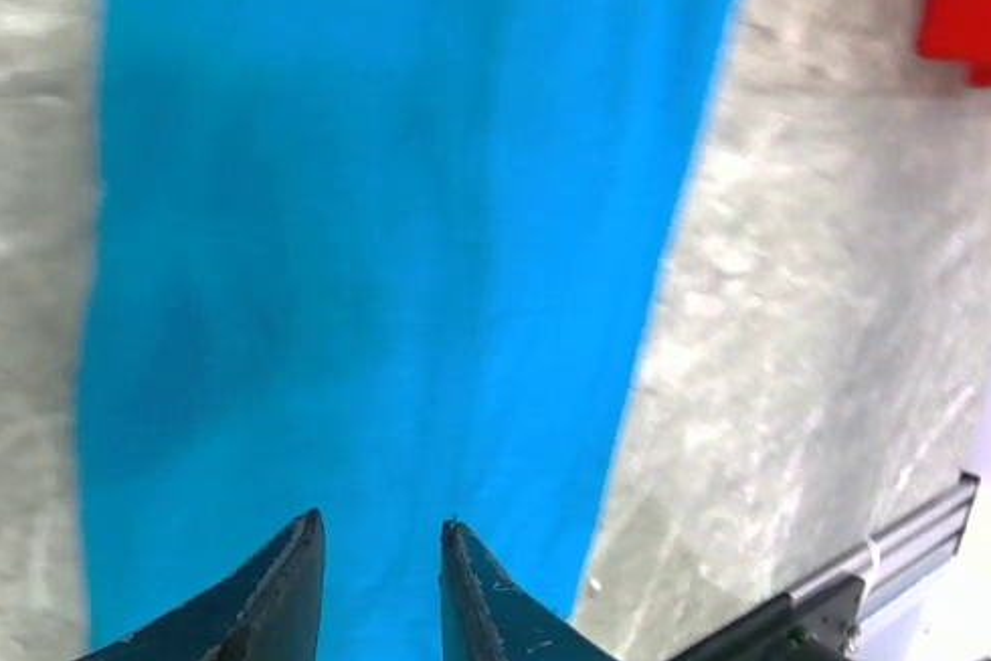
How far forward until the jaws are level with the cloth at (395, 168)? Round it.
11 cm
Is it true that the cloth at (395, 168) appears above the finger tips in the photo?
yes
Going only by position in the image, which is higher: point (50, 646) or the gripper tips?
the gripper tips
